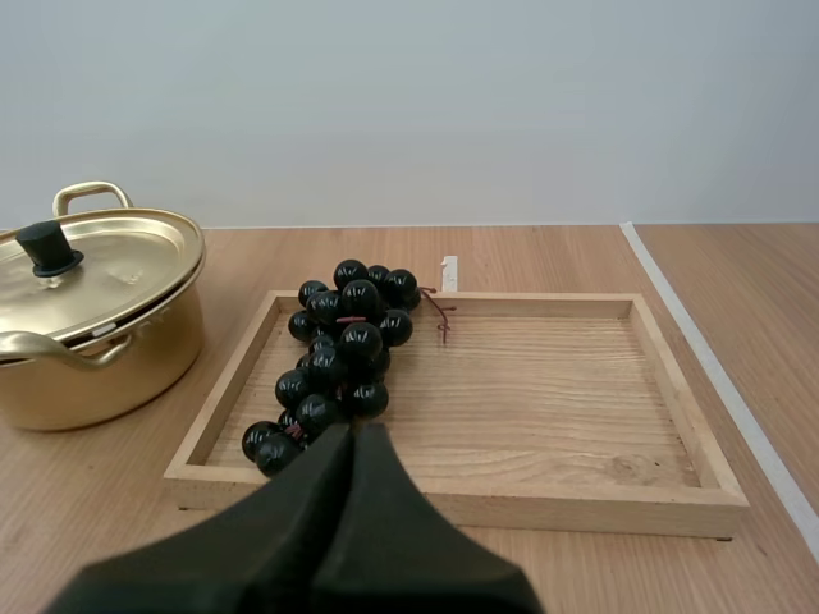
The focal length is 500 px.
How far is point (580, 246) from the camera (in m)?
0.439
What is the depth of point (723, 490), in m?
0.212
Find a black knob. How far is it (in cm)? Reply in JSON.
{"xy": [44, 242], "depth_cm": 28.1}
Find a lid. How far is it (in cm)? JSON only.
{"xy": [123, 259], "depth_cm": 31.2}
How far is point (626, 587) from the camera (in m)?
0.205
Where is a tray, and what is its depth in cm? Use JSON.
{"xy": [553, 416], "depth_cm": 27.2}
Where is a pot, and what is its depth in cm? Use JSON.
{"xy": [100, 314], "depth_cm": 26.3}
